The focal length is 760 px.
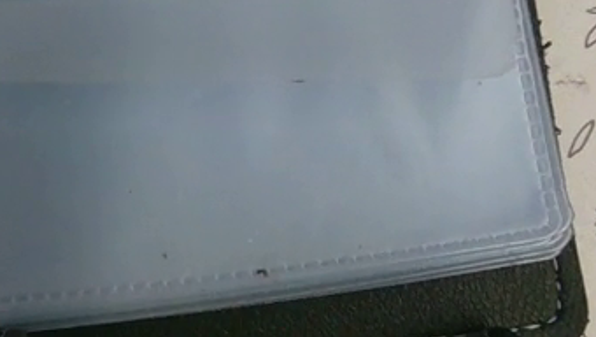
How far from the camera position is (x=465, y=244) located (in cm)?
9.8

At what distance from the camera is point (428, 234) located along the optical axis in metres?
0.098

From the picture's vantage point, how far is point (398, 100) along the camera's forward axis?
9.7cm

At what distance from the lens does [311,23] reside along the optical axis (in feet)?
0.319

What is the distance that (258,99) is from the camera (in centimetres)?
9.6

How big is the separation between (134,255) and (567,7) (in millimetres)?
67

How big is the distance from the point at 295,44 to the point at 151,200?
1.07 inches

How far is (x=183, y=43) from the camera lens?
0.098 meters

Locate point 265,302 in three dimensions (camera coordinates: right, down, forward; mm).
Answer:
(-4, 17, 97)

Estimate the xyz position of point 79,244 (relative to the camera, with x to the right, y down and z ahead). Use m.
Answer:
(-0.028, 0.010, 0.096)

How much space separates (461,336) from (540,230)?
1.6 centimetres

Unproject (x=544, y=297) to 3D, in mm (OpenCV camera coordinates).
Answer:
(31, 16, 100)

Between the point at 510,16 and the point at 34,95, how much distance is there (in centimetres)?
6.3

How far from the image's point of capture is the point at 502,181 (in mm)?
98

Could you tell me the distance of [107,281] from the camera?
0.096 metres

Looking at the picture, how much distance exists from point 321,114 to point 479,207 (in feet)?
0.075

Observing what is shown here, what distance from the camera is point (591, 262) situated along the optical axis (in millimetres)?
105
